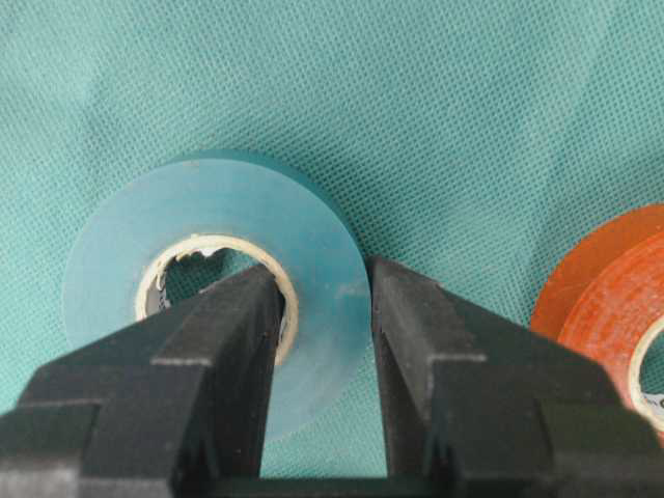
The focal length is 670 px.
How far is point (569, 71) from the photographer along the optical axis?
160 mm

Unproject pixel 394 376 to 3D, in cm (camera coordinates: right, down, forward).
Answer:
(1.3, 2.2, 12.9)

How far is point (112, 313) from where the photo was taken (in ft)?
0.480

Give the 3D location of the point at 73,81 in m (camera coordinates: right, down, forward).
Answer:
(-0.060, -0.043, 0.160)

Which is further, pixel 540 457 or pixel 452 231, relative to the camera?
pixel 452 231

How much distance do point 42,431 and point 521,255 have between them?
0.127 meters

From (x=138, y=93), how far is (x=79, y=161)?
0.022m

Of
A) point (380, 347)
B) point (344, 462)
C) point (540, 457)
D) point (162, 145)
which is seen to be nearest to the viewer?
point (540, 457)

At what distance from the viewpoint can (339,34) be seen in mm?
157

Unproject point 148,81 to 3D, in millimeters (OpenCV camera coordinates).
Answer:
(-42, -43, 160)

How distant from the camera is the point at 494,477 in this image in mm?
77

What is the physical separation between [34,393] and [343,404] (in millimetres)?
109

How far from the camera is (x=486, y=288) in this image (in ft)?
0.573

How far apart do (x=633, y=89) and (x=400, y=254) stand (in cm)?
6.8

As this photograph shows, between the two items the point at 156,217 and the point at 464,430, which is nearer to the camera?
the point at 464,430

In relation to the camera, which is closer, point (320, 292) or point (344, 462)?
point (320, 292)

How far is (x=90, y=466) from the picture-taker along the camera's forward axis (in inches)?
3.10

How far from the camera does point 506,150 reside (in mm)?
165

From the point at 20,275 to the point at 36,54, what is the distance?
5.5 cm

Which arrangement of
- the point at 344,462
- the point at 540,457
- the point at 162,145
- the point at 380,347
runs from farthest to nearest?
1. the point at 344,462
2. the point at 162,145
3. the point at 380,347
4. the point at 540,457

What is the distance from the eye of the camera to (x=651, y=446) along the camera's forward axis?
7.5cm

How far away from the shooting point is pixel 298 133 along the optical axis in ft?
0.536

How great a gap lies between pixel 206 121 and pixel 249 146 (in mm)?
12
